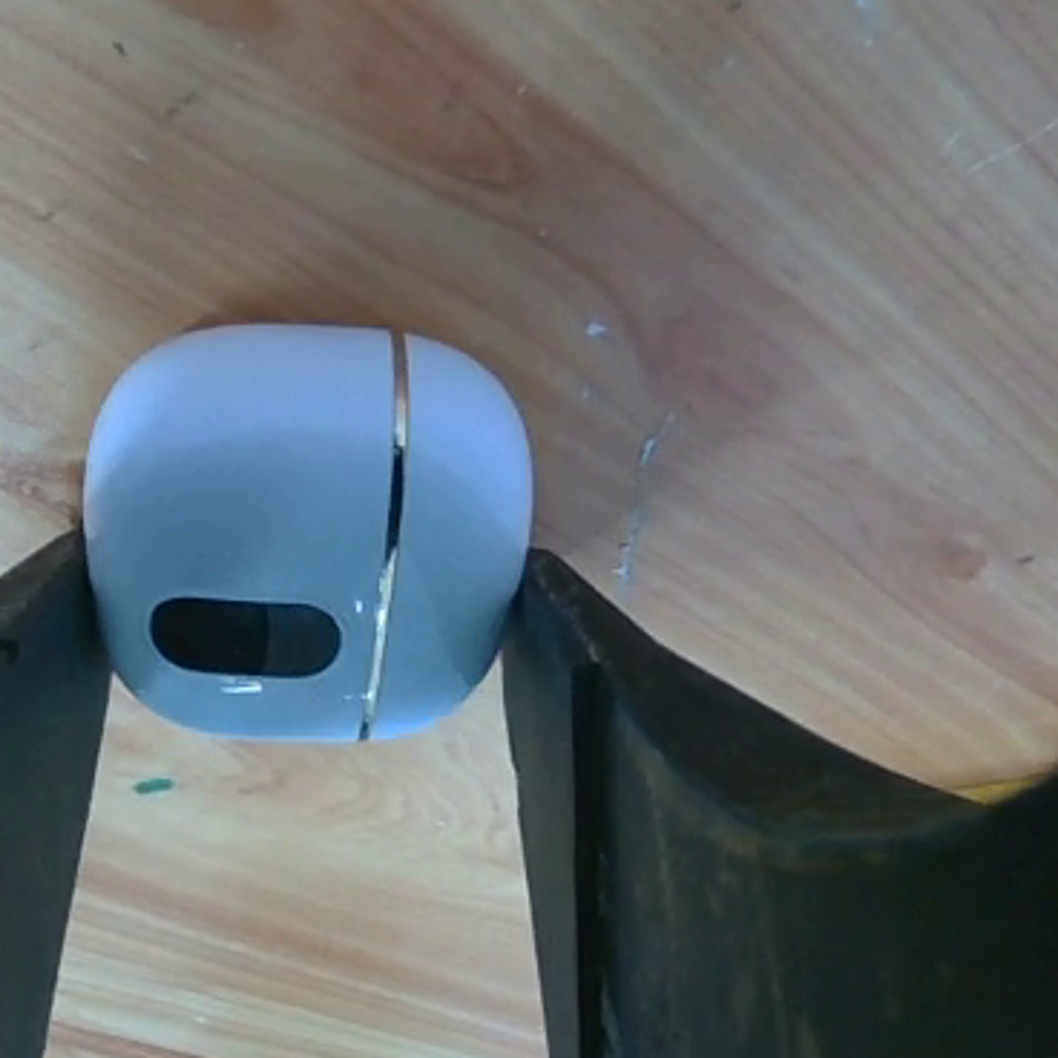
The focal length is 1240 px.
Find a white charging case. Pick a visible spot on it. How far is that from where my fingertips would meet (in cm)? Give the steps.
Where the fingertips would meet: pixel (303, 559), depth ~ 14.9 cm
White charging case: pixel (309, 461), depth ~ 11.2 cm
Forward = object depth - fingertip depth = 11.2 - 14.9 = -3.7 cm
Right of the fingertips ~ 0.2 cm
Down from the fingertips ~ -1.3 cm
Distance = sqrt(forward**2 + right**2 + down**2) = sqrt((-3.7)**2 + 0.2**2 + (-1.3)**2) = 3.9 cm
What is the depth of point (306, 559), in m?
0.116
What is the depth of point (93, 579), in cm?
12.5
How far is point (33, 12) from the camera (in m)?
0.103
